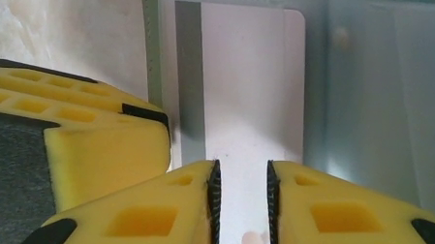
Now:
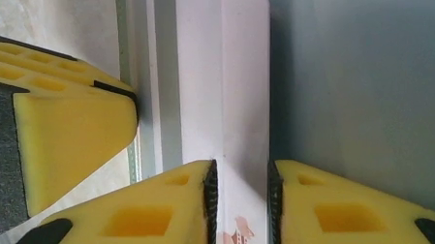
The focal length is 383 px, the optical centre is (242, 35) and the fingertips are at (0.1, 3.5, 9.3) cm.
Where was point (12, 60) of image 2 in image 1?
[32, 89]
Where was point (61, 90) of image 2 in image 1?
[91, 121]
